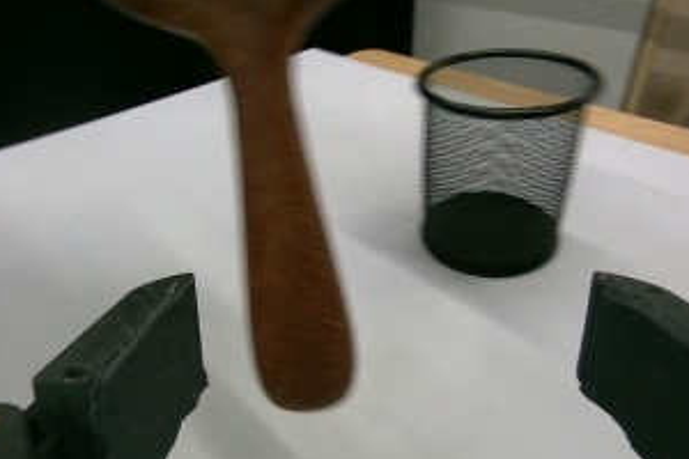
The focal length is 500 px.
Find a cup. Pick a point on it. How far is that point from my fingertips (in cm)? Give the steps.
Where the fingertips would meet: at (387, 297), depth ~ 11.2 cm
Cup: at (506, 95), depth ~ 28.1 cm
Forward = object depth - fingertip depth = 28.1 - 11.2 = 16.9 cm
Right of the fingertips ~ 8.1 cm
Down from the fingertips ~ -10.4 cm
Straight-line distance = sqrt(forward**2 + right**2 + down**2) = sqrt(16.9**2 + 8.1**2 + (-10.4)**2) = 21.4 cm
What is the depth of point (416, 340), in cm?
25.0
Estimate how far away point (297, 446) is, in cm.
20.9
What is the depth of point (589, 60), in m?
1.359
